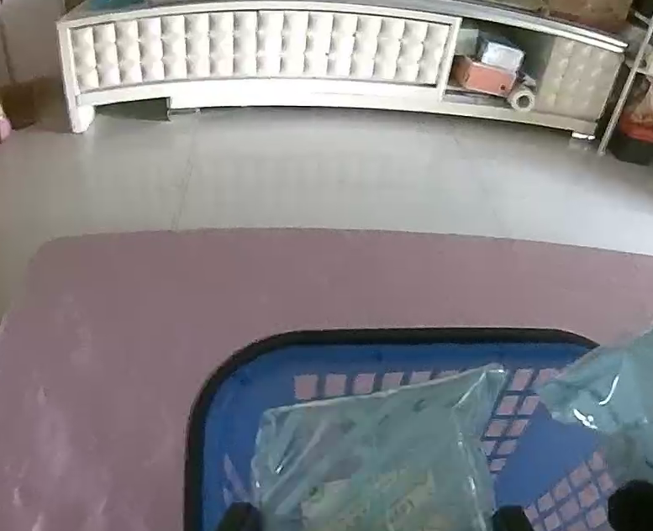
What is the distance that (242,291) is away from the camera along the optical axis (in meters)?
0.37

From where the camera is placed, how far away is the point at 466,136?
1.53 meters

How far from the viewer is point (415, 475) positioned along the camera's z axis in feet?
0.36

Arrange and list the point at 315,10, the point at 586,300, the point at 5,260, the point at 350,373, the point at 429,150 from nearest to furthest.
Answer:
the point at 350,373 → the point at 586,300 → the point at 5,260 → the point at 315,10 → the point at 429,150

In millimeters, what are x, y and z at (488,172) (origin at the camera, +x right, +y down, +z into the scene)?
(446, -275, 1393)

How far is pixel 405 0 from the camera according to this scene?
129.4 cm

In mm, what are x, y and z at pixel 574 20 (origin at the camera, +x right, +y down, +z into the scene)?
(739, -822, 1370)

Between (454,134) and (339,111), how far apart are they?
357mm

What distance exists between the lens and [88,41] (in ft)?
4.16

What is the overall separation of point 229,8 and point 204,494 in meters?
1.39

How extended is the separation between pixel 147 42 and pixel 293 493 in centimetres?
147.4

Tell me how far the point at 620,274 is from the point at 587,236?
0.92 meters

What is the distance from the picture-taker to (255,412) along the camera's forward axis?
18.0cm

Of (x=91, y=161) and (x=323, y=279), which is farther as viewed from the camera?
(x=91, y=161)

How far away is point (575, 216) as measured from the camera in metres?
1.30

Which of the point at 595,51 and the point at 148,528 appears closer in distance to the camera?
the point at 148,528

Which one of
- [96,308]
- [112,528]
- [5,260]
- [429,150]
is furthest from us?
[429,150]

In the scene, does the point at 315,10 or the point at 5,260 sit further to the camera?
the point at 315,10

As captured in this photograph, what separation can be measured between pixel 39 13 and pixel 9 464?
1743 mm

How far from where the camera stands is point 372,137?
1464 mm

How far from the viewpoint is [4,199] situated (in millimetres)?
1210

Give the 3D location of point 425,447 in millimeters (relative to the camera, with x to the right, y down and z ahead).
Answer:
(24, 44, 117)

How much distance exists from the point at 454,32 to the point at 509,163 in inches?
16.82
